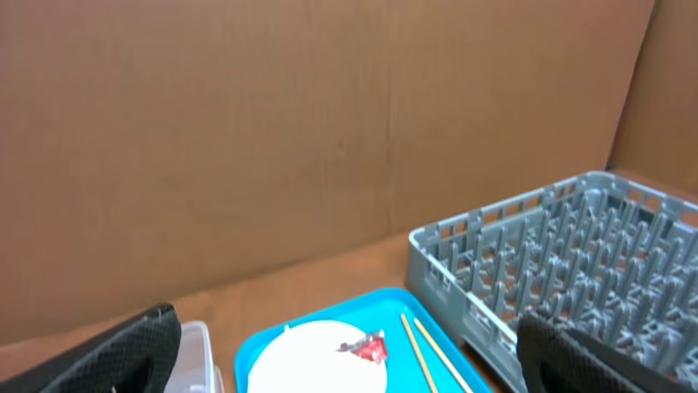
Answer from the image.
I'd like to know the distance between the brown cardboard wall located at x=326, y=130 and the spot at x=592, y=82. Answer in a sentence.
distance from the brown cardboard wall located at x=326, y=130 to the spot at x=592, y=82 is roughly 633 millimetres
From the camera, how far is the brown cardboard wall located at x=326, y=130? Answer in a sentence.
The brown cardboard wall located at x=326, y=130 sits 628 millimetres from the camera.
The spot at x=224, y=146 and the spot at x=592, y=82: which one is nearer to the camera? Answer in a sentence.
Comparing the spot at x=224, y=146 and the spot at x=592, y=82, the smaller distance from the camera belongs to the spot at x=224, y=146.
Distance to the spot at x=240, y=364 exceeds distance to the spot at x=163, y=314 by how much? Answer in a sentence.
Measured from the camera, the spot at x=240, y=364 sits behind the spot at x=163, y=314 by 430 millimetres.
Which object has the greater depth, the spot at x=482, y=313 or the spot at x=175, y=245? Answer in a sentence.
In this photo, of the spot at x=482, y=313 and the spot at x=175, y=245, the more distant one is the spot at x=175, y=245.
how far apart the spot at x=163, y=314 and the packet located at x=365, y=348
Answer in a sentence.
The vector from the spot at x=163, y=314 to the packet located at x=365, y=348 has a length of 451 millimetres.
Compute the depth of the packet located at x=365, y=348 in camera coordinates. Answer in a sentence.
The scene depth at the packet located at x=365, y=348 is 495 millimetres.
